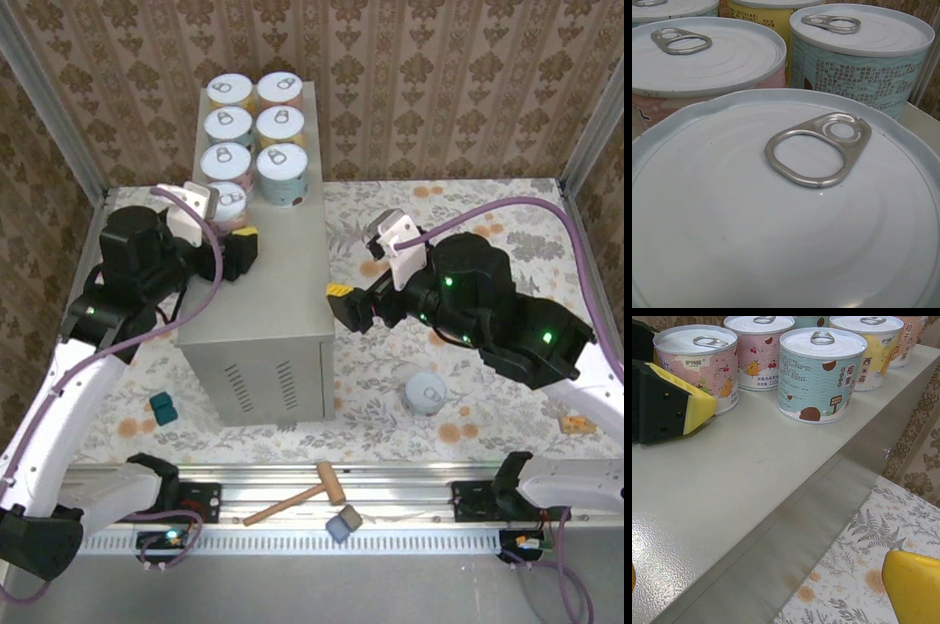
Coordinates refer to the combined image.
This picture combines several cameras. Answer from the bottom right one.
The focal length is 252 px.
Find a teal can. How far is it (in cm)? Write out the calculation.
Location: (820, 374)
Endpoints: (778, 368), (855, 382)
Size in pixels = sqrt((855 - 778)**2 + (382 - 368)**2) = 78 px
True size ~ 6.8 cm
Distance from the camera = focal length * true size / size in pixels = 252 * 6.8 / 78 = 22.0 cm
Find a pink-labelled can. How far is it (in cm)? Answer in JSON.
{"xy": [696, 364], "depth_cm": 20.3}
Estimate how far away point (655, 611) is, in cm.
12.0
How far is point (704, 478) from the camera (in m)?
0.186
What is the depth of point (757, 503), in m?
0.169
